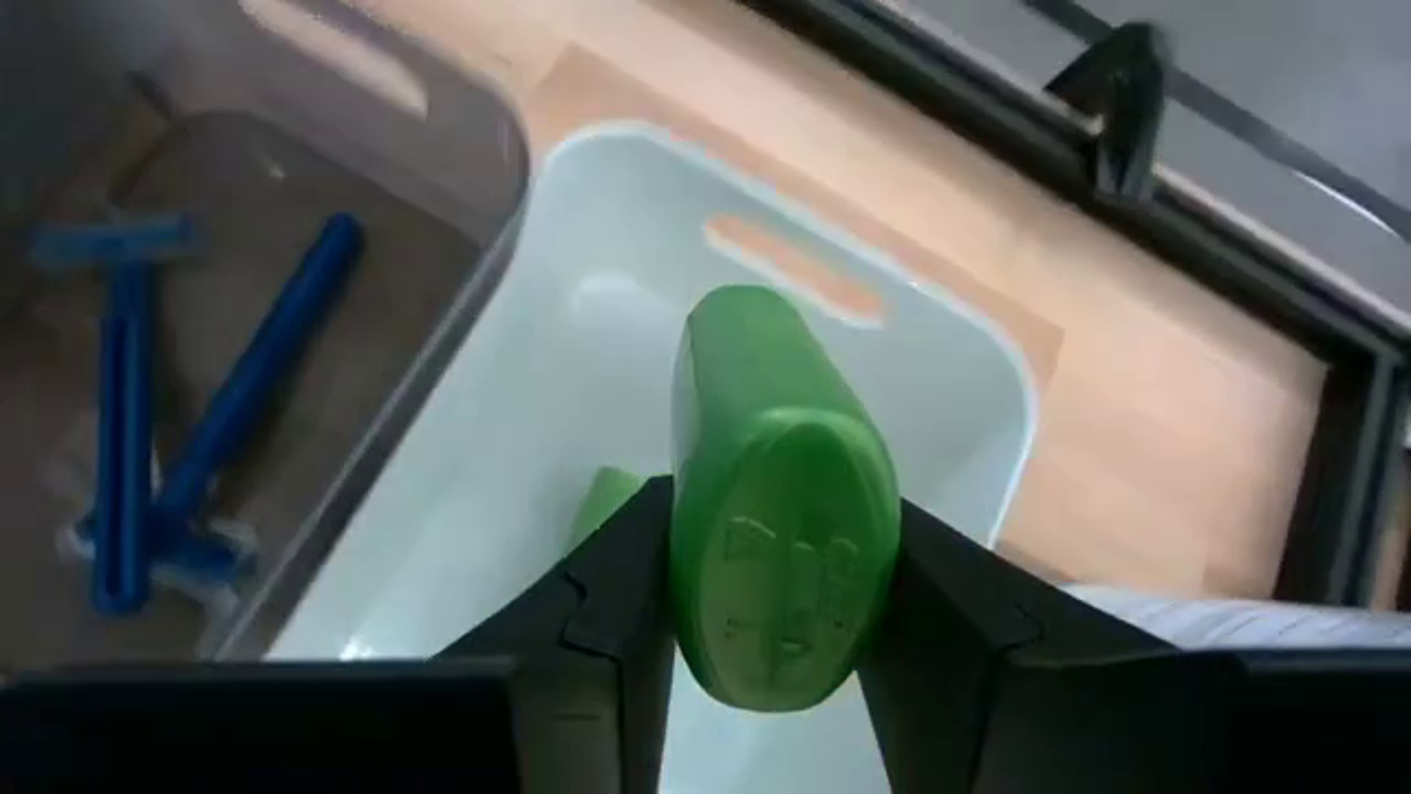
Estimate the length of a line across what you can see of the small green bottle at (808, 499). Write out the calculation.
Actual span: about 2.4 cm
Edge pixels: (675, 499), (898, 499)
Span in the image = 898 - 675 = 223 px
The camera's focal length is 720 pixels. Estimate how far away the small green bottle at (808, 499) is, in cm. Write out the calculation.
Distance from the camera = focal length * actual span / span in the image = 720 * 2.4 / 223 = 7.7 cm
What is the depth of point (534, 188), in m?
0.166
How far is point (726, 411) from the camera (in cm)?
7.8
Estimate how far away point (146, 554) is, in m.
0.185
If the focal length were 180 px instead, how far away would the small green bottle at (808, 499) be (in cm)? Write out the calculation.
Distance from the camera = focal length * actual span / span in the image = 180 * 2.4 / 223 = 1.9 cm
